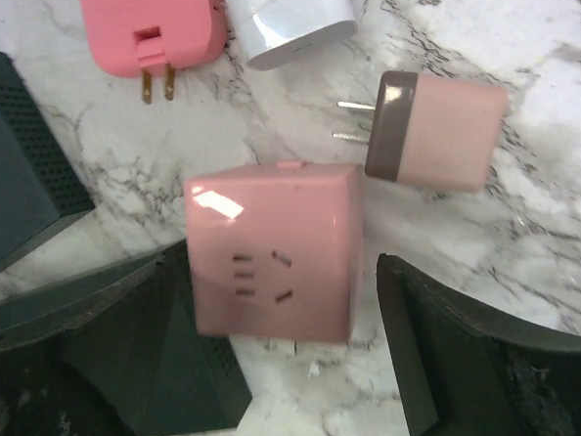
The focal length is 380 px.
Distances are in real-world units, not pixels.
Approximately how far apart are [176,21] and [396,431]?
22.7 cm

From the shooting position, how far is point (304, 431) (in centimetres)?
21.5

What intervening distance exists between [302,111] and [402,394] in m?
0.122

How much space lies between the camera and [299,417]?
8.42 inches

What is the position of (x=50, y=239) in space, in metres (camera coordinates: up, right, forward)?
(-0.013, -0.147, 0.233)

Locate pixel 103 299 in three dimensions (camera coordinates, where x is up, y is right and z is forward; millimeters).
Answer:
(-21, -49, 101)

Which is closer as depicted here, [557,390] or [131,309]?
[557,390]

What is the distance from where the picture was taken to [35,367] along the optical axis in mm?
69

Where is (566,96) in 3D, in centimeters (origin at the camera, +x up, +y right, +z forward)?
(4.8, 10.9, 14.8)

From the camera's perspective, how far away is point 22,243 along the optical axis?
0.207 metres

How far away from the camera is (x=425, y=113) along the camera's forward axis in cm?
13.8

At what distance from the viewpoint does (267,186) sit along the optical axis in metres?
0.126

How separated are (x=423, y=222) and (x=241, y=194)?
0.089 metres

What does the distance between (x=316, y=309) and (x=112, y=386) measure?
0.065m

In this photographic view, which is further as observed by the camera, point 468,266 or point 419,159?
point 468,266

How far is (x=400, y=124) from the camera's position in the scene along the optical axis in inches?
5.55

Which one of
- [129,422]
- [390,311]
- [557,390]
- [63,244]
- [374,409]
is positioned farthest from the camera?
[63,244]

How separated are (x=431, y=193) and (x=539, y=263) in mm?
55

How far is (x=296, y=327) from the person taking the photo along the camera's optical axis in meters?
0.134

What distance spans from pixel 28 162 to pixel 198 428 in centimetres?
16.3

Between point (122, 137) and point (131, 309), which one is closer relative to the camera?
point (131, 309)

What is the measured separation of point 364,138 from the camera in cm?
17.2

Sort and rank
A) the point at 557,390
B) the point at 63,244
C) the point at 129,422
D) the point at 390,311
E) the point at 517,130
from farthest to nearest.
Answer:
the point at 63,244 → the point at 517,130 → the point at 390,311 → the point at 129,422 → the point at 557,390
